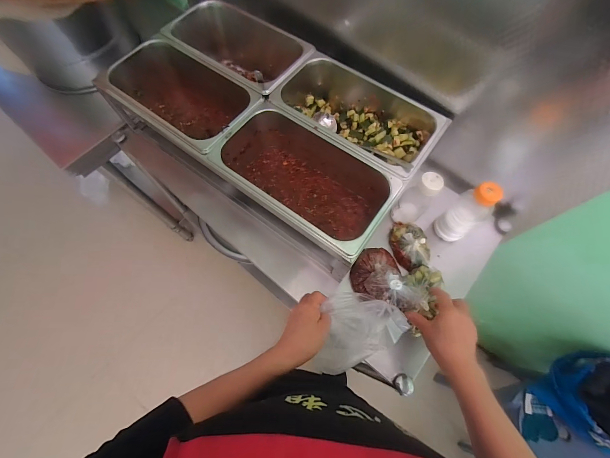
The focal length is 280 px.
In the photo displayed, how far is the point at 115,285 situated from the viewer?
4.324ft

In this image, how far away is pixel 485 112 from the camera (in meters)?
0.654

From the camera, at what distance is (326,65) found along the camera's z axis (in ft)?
1.956

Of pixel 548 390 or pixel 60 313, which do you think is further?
pixel 60 313

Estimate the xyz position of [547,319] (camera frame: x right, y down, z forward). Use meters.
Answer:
(0.716, 0.266, 0.826)

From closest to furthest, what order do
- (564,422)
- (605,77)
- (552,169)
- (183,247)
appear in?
(605,77) < (552,169) < (564,422) < (183,247)

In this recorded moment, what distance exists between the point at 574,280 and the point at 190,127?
1.007 meters

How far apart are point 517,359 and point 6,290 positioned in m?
1.784

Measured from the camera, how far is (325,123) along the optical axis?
0.651 metres

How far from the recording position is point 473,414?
35.6 cm

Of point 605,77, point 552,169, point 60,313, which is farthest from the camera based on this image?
point 60,313

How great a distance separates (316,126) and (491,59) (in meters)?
0.428

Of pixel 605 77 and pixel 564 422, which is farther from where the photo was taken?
pixel 564 422

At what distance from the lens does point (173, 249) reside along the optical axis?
4.565 ft

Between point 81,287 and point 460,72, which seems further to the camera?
point 81,287

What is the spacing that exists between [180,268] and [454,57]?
4.511 feet

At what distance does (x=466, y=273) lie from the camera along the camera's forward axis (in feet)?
1.906

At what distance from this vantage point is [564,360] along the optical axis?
766mm

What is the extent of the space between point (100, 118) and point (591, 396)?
1513mm

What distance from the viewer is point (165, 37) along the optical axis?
61.3 cm

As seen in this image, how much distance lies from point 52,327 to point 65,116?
0.745 meters

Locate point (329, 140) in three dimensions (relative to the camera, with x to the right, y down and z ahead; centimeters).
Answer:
(4.6, -16.7, 52.6)

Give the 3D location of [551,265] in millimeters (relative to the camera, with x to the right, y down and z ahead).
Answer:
(639, 95, 724)
